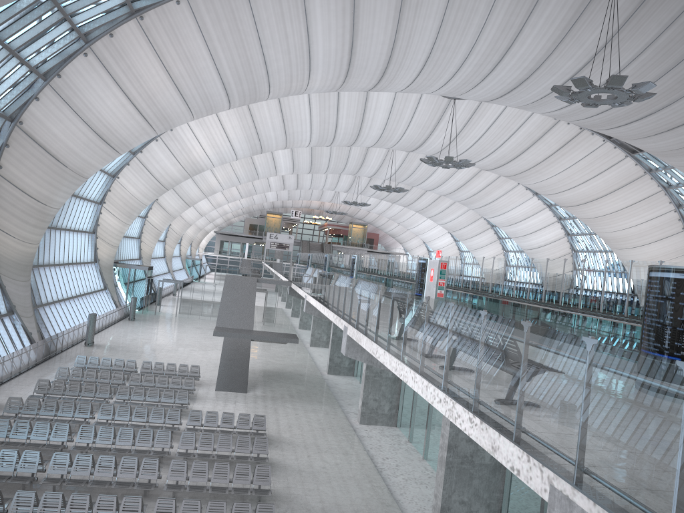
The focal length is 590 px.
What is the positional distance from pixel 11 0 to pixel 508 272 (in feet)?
53.6

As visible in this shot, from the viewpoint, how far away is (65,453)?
14.7 metres

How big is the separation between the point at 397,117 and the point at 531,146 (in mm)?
11303

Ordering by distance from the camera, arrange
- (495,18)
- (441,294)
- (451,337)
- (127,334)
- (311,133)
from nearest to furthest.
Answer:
(451,337) → (441,294) → (495,18) → (127,334) → (311,133)

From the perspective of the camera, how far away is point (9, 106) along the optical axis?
78.8 ft

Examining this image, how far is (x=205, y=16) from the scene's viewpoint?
24.4m

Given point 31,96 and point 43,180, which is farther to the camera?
point 43,180

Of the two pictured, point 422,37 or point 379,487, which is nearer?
point 379,487

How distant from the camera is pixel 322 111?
4448 centimetres

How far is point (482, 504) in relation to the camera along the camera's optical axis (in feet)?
47.2

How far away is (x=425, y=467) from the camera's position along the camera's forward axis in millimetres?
19743

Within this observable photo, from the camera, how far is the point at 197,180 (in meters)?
62.5

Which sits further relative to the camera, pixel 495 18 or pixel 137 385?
pixel 495 18

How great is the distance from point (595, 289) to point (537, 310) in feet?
5.45

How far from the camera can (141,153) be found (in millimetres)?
42635

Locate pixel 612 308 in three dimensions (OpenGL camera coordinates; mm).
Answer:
(6467, -1239, -14179)

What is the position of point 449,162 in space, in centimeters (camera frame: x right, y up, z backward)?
(758, 660, -4165)

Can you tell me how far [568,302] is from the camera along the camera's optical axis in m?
16.1

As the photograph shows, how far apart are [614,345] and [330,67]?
27.5 m

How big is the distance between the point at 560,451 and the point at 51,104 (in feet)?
85.6

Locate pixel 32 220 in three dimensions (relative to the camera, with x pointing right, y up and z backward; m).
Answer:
(-14.83, 1.71, -28.37)

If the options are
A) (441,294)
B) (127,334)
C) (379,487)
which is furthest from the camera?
(127,334)

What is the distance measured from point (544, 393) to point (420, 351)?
11.1 ft
